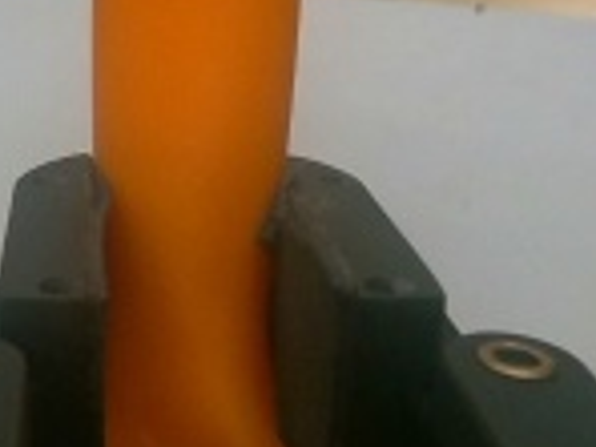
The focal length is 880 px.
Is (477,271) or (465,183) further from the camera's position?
(465,183)

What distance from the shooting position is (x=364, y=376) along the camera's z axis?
8.1 cm

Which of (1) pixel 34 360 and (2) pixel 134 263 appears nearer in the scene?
(1) pixel 34 360

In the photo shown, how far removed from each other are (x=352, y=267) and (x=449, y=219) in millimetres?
186

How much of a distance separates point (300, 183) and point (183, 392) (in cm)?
2.7

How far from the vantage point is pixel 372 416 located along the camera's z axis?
0.269 ft

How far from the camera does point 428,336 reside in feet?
0.27

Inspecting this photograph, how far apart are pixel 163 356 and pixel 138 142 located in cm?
2.3

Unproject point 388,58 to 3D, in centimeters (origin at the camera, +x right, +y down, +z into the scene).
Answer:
(3.1, -5.9, 33.0)

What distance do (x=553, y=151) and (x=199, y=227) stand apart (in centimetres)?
21.7

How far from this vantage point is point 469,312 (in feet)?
0.78

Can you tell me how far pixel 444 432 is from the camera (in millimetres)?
76

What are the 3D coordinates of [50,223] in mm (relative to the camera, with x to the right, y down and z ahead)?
(-25, 0, 86)

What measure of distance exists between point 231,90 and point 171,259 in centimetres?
1.9

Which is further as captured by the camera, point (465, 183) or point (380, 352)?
point (465, 183)

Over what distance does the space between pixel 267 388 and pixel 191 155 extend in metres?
0.03

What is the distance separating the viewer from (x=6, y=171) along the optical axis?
27.6cm

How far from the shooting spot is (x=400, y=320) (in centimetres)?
8.0

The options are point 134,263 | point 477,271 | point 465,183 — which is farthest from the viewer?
point 465,183

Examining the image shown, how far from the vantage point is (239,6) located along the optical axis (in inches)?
3.49

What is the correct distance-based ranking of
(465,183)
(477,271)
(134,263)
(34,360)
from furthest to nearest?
(465,183) > (477,271) > (134,263) > (34,360)

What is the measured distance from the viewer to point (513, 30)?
13.61 inches

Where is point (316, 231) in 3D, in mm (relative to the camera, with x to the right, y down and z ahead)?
(1, 1, 90)
